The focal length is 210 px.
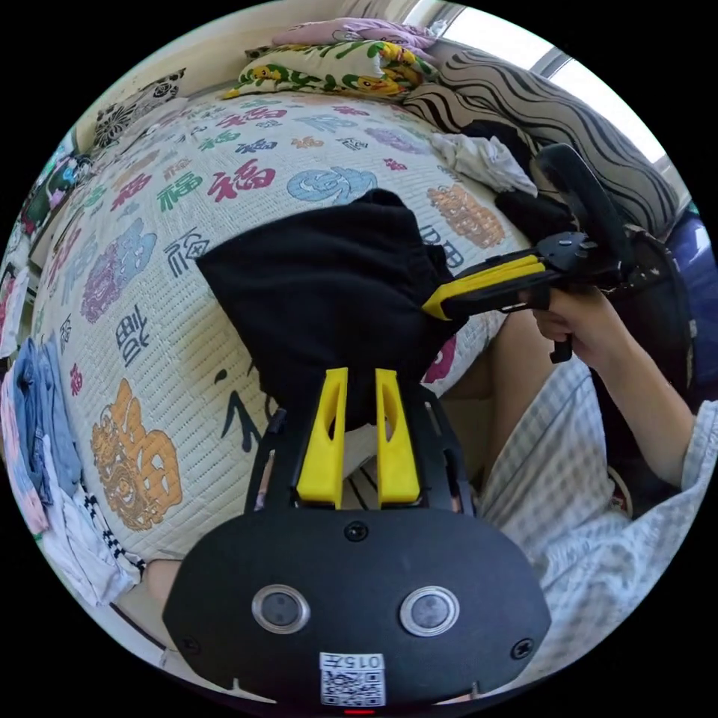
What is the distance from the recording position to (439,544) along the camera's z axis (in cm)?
4.1

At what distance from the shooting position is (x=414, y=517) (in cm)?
4.8

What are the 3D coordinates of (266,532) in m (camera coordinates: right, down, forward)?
(-0.027, 0.045, 0.043)

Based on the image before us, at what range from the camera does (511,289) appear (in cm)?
9.9

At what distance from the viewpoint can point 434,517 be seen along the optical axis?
48 millimetres

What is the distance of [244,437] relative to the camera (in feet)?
0.40

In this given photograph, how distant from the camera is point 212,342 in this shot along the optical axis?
0.13 m

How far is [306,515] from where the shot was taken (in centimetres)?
4.8

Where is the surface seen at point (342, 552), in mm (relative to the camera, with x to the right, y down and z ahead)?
(-5, 47, 40)

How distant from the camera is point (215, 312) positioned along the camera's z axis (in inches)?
5.11

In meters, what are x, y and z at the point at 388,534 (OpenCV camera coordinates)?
(0.007, 0.044, 0.044)

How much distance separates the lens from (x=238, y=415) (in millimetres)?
124
